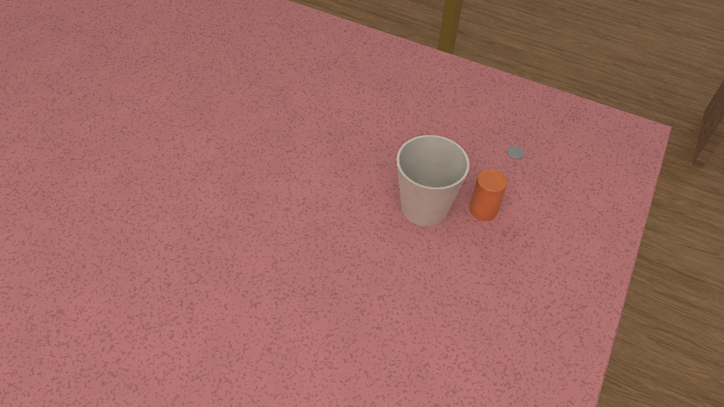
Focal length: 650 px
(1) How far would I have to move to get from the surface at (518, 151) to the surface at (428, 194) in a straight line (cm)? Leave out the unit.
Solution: 22.3
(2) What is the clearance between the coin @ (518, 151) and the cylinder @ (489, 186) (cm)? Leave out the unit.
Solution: 9.0
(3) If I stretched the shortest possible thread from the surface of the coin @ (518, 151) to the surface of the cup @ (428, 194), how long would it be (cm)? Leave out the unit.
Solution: 12.8
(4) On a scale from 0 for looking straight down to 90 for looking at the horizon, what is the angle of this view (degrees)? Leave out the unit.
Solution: 38
